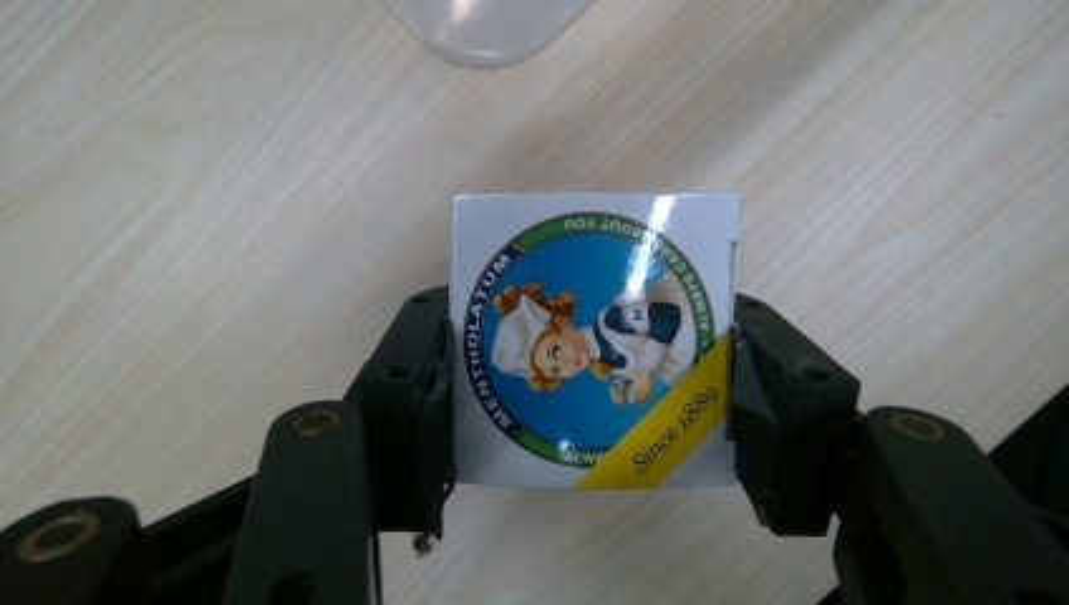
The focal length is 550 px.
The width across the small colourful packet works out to 4.4 cm.
